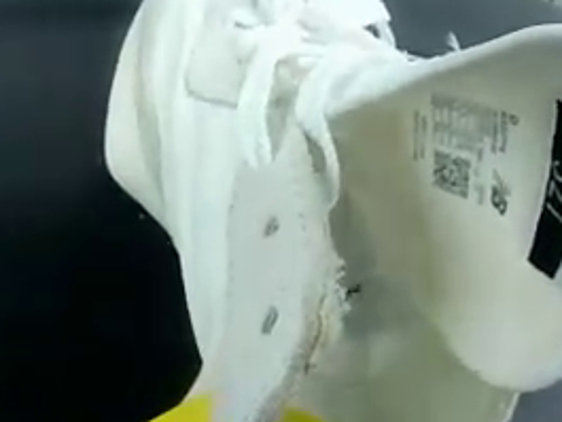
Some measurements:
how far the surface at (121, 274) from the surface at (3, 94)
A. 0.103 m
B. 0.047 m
A

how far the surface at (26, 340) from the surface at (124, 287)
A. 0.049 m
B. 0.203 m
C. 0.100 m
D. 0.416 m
A

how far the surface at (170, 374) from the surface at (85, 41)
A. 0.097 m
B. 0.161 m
B

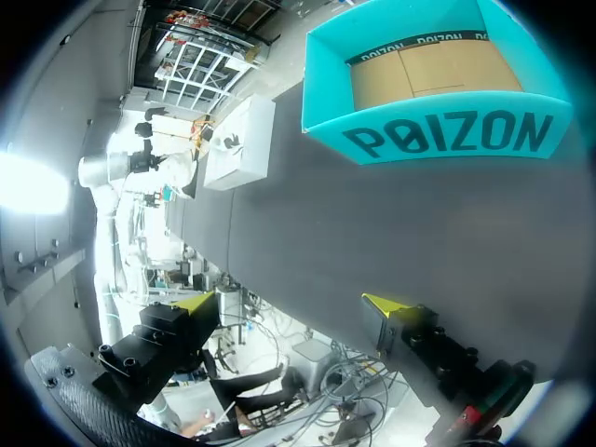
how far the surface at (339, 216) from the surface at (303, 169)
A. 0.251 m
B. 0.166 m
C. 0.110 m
B

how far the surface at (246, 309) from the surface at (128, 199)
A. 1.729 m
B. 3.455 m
A

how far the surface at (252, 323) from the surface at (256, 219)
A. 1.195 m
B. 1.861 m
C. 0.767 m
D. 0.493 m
B

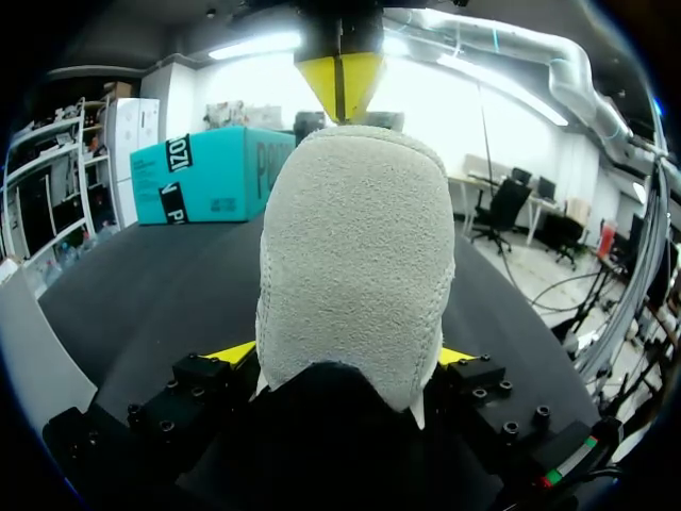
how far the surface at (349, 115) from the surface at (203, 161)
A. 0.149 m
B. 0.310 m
B

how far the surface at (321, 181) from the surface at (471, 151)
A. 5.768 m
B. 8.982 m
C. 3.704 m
C

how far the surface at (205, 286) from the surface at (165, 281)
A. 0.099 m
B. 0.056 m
B

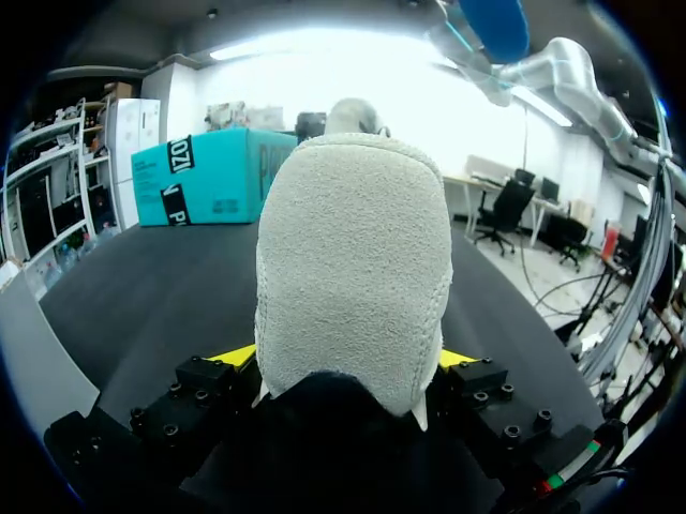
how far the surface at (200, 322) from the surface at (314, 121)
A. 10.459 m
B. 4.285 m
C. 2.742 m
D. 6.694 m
C

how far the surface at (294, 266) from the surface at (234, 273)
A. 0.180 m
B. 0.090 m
A

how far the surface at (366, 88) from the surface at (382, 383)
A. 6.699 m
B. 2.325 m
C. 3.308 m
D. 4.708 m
C

